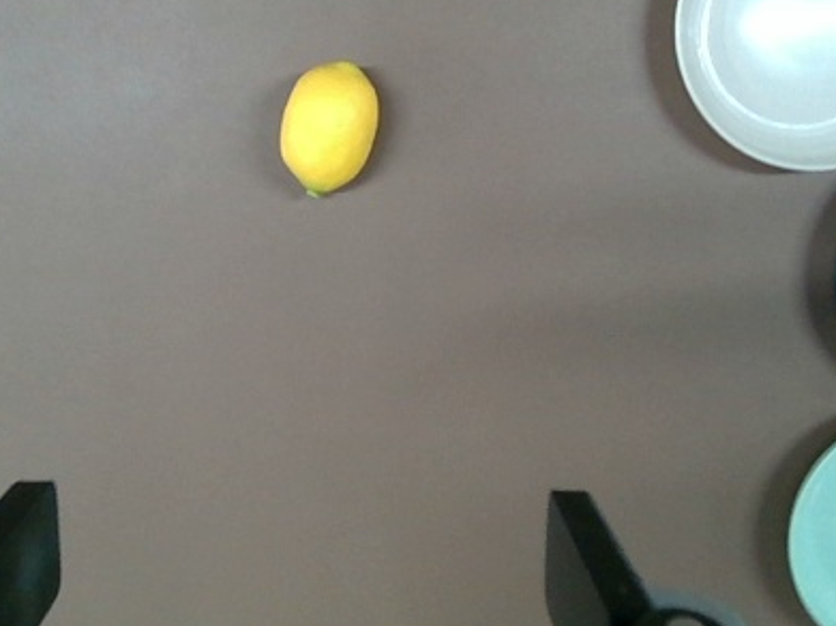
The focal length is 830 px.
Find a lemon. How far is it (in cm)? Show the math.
Pixel: (333, 101)
Endpoints: (330, 63), (330, 191)
Apparent span = 191 − 63 = 128 px
Actual span ≈ 8.4 cm
Distance from the camera = focal length × actual span / apparent span = 830 × 8.4 / 128 = 54.5 cm
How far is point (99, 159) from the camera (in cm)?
59.9
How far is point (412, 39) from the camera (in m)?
0.585
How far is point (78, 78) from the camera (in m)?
0.593
